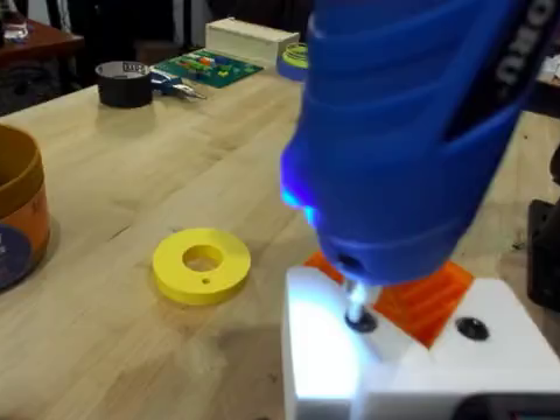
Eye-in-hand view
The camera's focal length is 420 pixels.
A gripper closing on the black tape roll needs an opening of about 3.2in.
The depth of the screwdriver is 3.6in.
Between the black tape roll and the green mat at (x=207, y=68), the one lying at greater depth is the green mat.
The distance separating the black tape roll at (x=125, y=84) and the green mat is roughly 9.6in.
